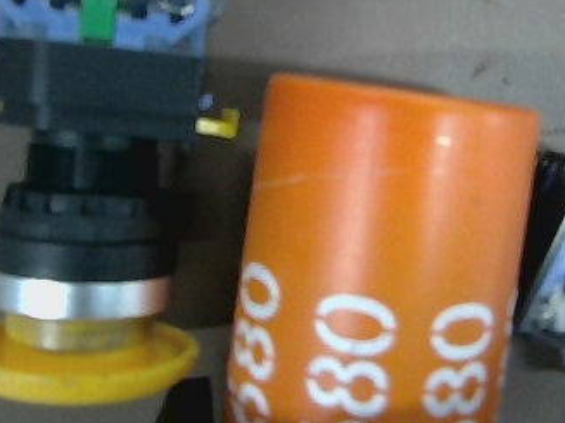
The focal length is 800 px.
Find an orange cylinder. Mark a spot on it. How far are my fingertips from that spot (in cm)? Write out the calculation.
Where the fingertips would meet: pixel (388, 411), depth ≈ 16.0 cm
Orange cylinder: pixel (387, 211), depth ≈ 11.1 cm
Ahead = object depth − fingertip depth = 11.1 − 16.0 = -4.9 cm
Right of the fingertips ≈ -0.4 cm
Down from the fingertips ≈ -4.5 cm
Straight-line distance = √(ahead² + right² + down²) = √((-4.9)² + (-0.4)² + (-4.5)²) = 6.7 cm
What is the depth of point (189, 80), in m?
0.128
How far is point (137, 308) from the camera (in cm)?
13.0
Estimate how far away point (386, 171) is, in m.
0.111
